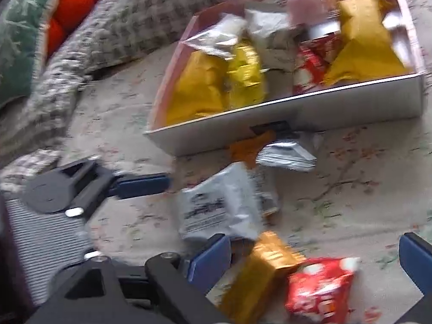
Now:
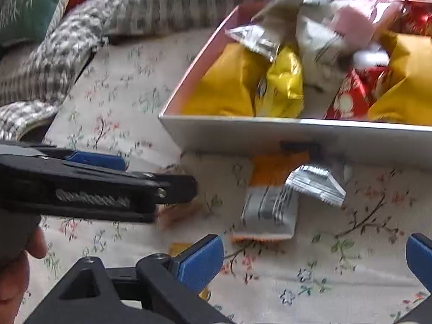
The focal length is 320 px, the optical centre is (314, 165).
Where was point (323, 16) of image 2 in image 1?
[268, 4]
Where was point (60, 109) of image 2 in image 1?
[62, 150]
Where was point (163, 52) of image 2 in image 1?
[141, 74]
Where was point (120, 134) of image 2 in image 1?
[120, 158]
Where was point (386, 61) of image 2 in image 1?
[337, 29]
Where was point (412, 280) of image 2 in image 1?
[392, 225]
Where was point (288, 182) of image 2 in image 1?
[259, 160]
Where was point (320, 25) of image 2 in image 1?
[267, 13]
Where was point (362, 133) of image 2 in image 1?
[318, 101]
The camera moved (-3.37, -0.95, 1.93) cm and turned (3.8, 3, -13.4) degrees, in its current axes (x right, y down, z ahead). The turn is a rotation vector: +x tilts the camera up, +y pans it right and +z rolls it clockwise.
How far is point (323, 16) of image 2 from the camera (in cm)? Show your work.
Same point in image 1: (268, 4)
Lens distortion: too large to triangulate
Estimated depth ~ 28.7 cm
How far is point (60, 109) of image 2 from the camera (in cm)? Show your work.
Same point in image 1: (62, 150)
Lens distortion: too large to triangulate
Estimated depth ~ 35.4 cm
